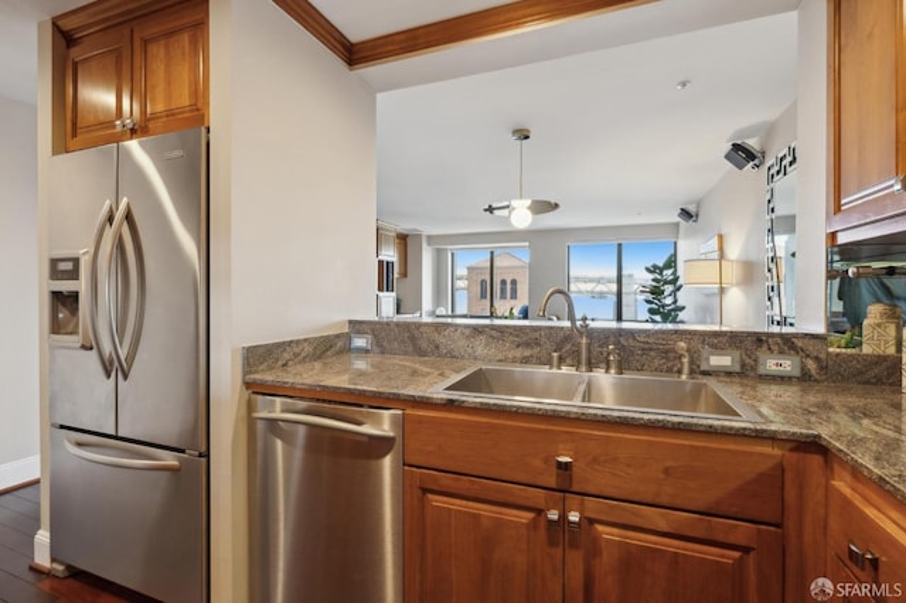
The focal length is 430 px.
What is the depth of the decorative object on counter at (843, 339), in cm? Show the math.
Opposite edges: (827, 340), (862, 340)
Real span ≈ 11.5 cm
Span in pixels = 862 - 827 = 35 px
Distance = focal length · real span / span in pixels = 430 · 11.5 / 35 = 141.3 cm
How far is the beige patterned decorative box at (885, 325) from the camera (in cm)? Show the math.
Opposite edges: (882, 302), (882, 354)
Real span ≈ 16.7 cm
Span in pixels = 354 - 302 = 52 px
Distance = focal length · real span / span in pixels = 430 · 16.7 / 52 = 138.1 cm
